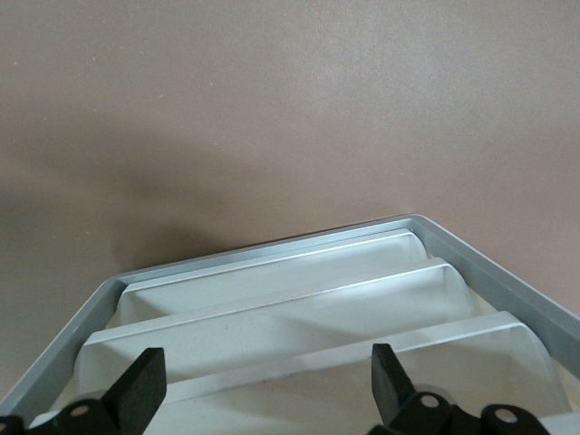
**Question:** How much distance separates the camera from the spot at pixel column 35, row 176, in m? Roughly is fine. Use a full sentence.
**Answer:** The image puts the spot at pixel column 35, row 176 at a depth of 0.28 metres.

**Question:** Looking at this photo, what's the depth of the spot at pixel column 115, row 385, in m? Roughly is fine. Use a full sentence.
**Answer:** The distance between the camera and the spot at pixel column 115, row 385 comes out to 0.12 metres.

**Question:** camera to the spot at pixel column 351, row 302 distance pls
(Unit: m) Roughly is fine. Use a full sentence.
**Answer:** From where the picture was taken, the spot at pixel column 351, row 302 is about 0.23 metres away.

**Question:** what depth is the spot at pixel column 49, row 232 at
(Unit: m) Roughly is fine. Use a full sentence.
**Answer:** Relative to the camera, the spot at pixel column 49, row 232 sits at a depth of 0.30 metres.

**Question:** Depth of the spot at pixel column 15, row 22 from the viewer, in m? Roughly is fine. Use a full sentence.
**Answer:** In camera coordinates, the spot at pixel column 15, row 22 has a depth of 0.25 metres.

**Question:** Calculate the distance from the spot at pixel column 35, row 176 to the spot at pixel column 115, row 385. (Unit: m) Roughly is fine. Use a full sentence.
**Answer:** The Euclidean distance from the spot at pixel column 35, row 176 to the spot at pixel column 115, row 385 measures 0.24 metres.

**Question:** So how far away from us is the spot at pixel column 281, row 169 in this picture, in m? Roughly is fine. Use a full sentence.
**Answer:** The distance between the camera and the spot at pixel column 281, row 169 comes out to 0.30 metres.

